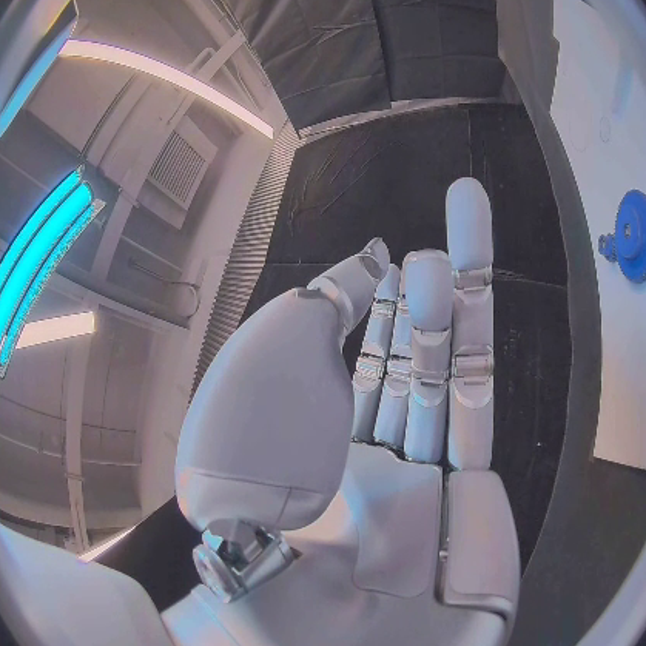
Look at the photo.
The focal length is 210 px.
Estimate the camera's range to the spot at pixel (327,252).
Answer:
94 centimeters
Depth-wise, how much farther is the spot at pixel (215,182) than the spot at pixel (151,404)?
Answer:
45 centimeters
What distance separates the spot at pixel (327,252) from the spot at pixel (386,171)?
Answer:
42 centimeters
